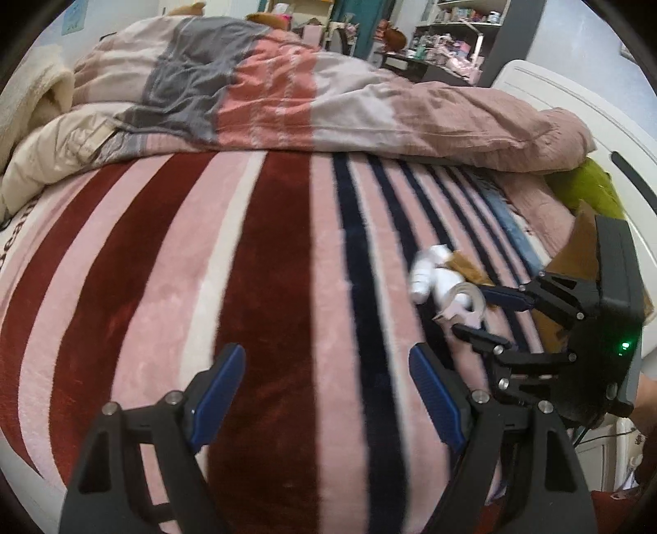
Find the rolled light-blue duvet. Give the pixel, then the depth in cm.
Not in frame.
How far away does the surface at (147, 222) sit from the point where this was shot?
21.3 centimetres.
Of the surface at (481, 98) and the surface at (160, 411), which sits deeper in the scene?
The surface at (481, 98).
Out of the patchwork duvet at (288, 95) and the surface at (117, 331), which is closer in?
The surface at (117, 331).
